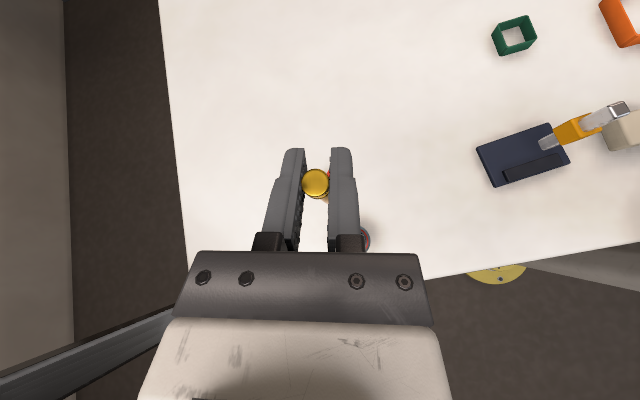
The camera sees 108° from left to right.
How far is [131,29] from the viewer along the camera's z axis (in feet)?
6.132

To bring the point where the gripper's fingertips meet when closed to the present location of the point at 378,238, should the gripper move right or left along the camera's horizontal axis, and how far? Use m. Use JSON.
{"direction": "right", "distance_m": 0.124}

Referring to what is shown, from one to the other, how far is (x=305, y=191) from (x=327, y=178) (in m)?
0.012

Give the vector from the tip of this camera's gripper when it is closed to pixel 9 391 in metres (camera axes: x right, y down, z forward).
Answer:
(-0.296, 0.205, 0.095)

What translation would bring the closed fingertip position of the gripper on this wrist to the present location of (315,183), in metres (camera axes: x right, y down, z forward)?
(-0.001, 0.015, -0.019)

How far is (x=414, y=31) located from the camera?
53.7 cm

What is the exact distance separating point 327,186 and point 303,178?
0.040ft

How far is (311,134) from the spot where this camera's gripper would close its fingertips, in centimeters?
43.8

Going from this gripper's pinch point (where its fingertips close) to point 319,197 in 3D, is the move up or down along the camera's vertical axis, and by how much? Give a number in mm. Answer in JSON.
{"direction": "down", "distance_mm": 21}

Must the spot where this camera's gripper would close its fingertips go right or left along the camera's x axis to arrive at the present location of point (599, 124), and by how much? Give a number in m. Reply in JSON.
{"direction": "right", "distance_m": 0.364}

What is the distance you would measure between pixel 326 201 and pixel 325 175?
0.037 m

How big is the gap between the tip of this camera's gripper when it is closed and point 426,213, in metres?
0.419

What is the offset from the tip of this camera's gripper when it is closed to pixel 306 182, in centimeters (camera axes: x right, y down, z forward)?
(-0.6, 1.4, -1.8)

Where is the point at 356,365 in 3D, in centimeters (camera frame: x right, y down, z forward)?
(0.8, 3.7, 5.2)

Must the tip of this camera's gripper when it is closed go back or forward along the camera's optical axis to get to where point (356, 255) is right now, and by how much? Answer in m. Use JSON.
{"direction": "back", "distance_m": 0.059}

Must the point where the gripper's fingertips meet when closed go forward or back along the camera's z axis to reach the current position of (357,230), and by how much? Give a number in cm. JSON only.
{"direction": "back", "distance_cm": 4.1}

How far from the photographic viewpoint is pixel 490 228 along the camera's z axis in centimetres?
45.9

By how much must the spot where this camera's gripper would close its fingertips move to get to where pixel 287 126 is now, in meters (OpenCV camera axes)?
(-0.077, -0.153, 0.431)

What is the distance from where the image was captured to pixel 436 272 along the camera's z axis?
0.464m

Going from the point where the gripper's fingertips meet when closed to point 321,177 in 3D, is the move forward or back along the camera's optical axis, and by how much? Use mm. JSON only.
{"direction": "back", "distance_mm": 19}
